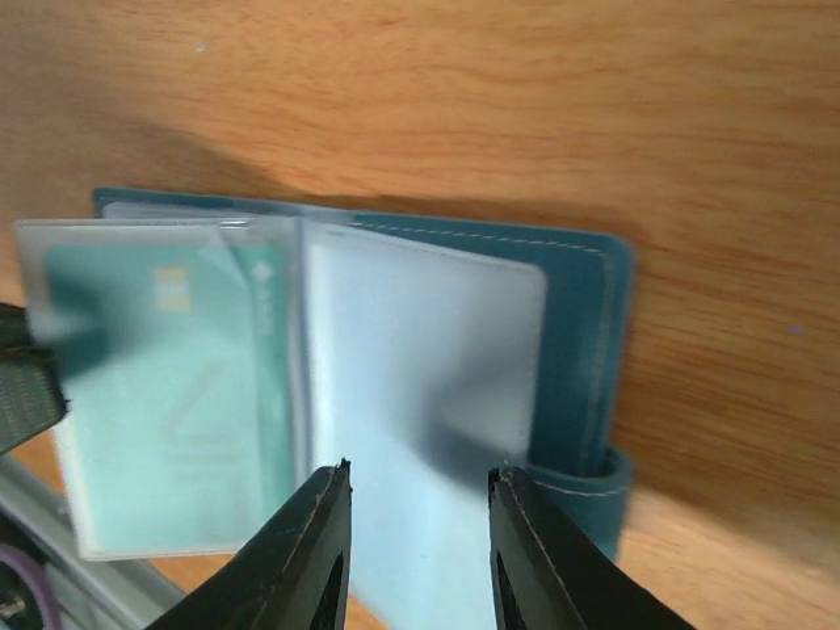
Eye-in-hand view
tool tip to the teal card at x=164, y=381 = 0.077 metres
